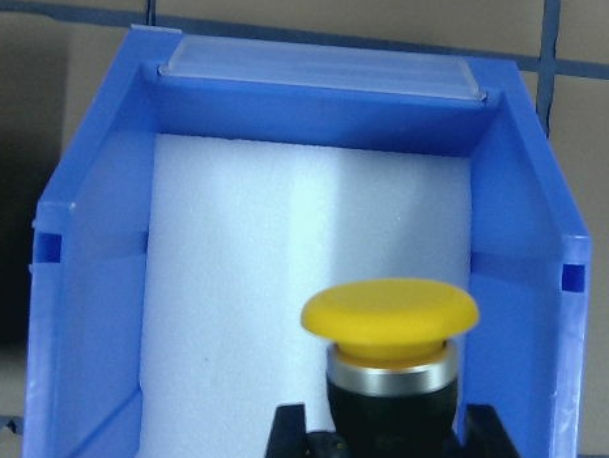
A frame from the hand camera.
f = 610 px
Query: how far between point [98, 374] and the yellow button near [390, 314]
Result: 16.7cm
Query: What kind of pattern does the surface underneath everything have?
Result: Square tiles with dark grout lines
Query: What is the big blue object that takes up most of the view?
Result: It's a blue plastic storage bin with an open front.
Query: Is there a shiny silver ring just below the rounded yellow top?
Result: Yes, there is.
